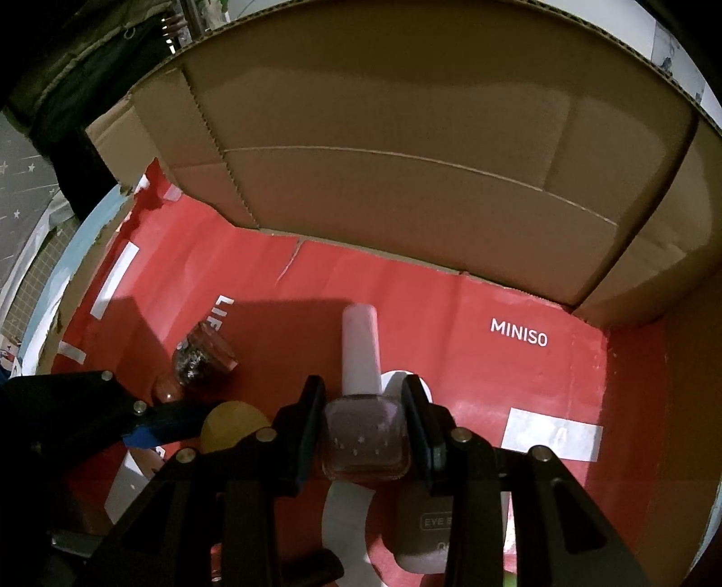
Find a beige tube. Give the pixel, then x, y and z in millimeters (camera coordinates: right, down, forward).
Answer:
[424,528], at (24, 83, 81)

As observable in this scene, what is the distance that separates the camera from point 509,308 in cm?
13.5

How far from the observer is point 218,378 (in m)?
0.124

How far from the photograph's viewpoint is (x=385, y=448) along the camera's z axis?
0.303 feet

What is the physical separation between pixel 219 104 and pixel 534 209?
0.497ft

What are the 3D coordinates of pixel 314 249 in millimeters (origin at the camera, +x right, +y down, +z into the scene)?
(-29, -39, 166)

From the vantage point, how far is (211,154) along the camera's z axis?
125 millimetres

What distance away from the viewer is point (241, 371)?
0.450 feet

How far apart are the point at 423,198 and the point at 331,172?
0.147ft

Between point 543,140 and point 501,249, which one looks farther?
point 501,249

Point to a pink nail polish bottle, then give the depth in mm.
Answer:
(366,438), 95 mm

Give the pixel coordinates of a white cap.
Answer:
(359, 352)

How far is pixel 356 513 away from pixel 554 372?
0.395ft

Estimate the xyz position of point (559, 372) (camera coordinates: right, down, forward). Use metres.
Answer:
(0.106, 0.032, 0.118)

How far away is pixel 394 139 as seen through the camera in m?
0.092

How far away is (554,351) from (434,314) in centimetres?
7.2

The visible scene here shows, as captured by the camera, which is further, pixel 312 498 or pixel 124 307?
pixel 124 307

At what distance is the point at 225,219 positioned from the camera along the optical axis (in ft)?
0.596

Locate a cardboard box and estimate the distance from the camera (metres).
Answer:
[406,172], 0.104 metres

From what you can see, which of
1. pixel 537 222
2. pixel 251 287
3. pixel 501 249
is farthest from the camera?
pixel 251 287

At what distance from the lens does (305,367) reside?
135 mm
